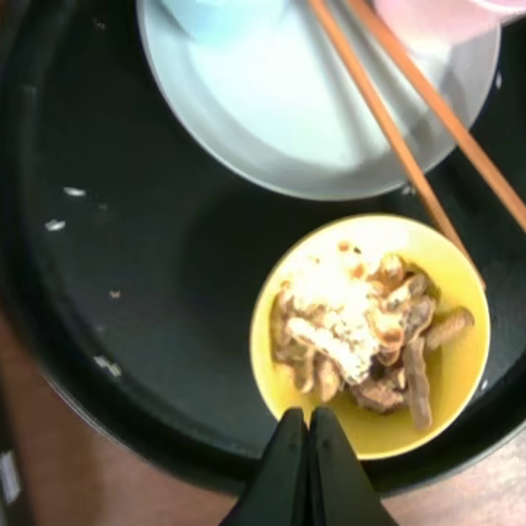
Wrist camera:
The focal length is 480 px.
Q1. If I tell the robot to shift its gripper leftward in the camera frame, will that help it reach the pink cup near (431,22)?
Options: no | yes
A1. no

Q2. Scanning the picture right to left like Arabic text, which would you reach first, the pink cup near (431,22) or the light blue cup near (216,21)?
Options: the light blue cup | the pink cup
A2. the pink cup

